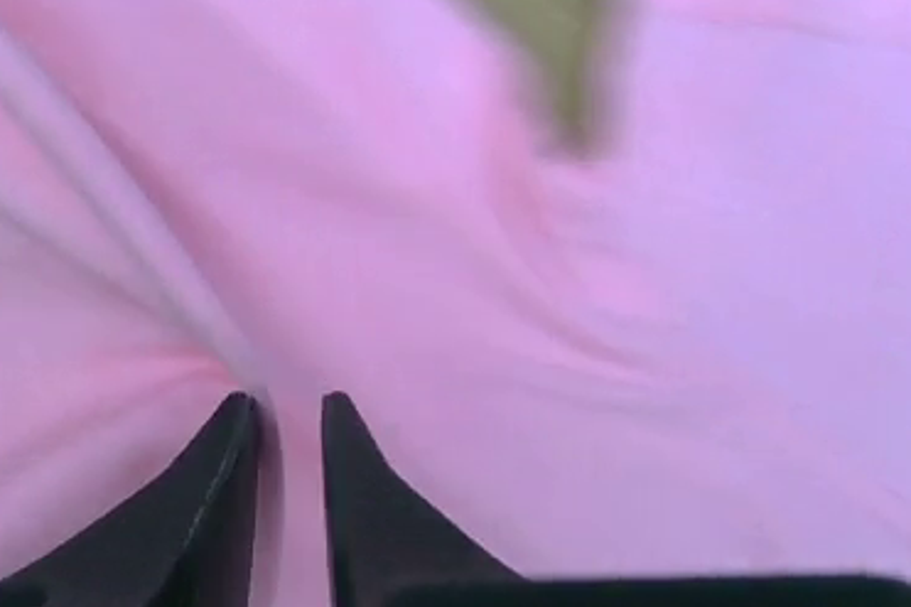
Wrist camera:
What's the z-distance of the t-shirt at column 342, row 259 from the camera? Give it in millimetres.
233 mm
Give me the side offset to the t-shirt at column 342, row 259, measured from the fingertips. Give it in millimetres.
right by 11 mm
